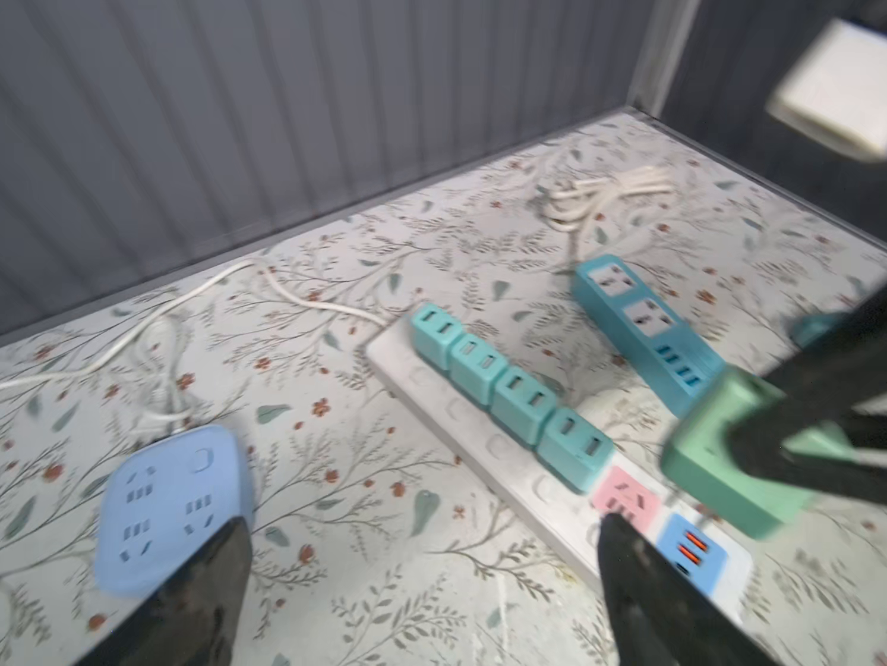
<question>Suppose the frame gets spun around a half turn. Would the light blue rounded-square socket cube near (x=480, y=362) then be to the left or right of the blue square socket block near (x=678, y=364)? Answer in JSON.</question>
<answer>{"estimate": "right"}</answer>
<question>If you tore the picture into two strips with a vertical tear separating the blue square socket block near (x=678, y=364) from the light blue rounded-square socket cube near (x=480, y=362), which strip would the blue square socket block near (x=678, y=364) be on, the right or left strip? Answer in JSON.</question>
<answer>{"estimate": "right"}</answer>
